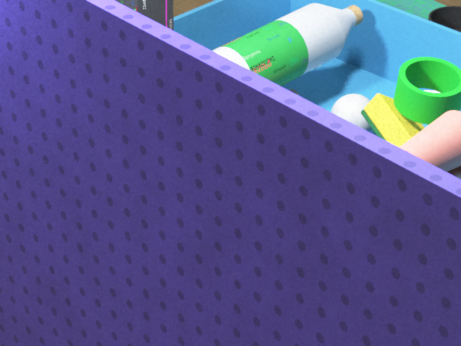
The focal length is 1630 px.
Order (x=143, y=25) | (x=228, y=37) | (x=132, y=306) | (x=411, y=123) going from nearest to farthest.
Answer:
(x=143, y=25) < (x=132, y=306) < (x=411, y=123) < (x=228, y=37)

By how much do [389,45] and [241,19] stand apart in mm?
231

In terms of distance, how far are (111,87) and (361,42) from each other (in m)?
1.030

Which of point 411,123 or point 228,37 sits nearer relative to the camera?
point 411,123

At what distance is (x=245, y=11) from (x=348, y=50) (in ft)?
0.568

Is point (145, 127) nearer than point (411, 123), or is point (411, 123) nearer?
point (145, 127)

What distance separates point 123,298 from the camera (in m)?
1.644

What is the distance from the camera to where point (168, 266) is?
155.9cm

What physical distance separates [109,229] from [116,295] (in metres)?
0.075

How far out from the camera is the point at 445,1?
500.8 cm

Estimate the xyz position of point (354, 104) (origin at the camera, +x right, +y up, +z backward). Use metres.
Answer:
(0.175, 0.096, -2.289)

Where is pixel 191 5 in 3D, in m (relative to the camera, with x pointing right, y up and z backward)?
(-0.120, 0.510, -4.963)

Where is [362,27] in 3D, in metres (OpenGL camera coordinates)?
(0.202, 0.223, -2.492)

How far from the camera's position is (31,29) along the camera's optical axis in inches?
63.34

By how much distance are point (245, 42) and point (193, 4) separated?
8.926 ft

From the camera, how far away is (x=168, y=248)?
1.547 m

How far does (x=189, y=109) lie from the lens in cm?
144.5

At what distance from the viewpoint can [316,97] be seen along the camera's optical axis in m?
2.441

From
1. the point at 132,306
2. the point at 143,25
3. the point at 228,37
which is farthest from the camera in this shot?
the point at 228,37

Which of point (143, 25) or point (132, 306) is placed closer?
point (143, 25)

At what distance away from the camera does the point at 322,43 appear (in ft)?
7.665

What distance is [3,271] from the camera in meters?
1.828

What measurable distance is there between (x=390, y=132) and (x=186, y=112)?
807 mm
